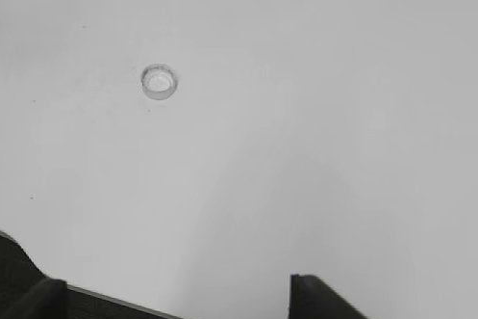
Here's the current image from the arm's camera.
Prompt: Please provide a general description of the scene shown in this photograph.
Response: The photograph shows a mostly bare, pale surface with one small, round, translucent object resting on it. Dark gripper tips are visible along the bottom edge, and a dark area lies beyond the edge of the surface at the lower left. The image appears almost entirely in shades of grey.

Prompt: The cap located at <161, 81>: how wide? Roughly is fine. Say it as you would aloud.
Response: Three centimetres.

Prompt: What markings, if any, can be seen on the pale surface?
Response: A few tiny dark specks

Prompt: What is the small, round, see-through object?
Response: It appears to be a shallow, clear cap or dish with a raised rim, although its exact identity is uncertain.

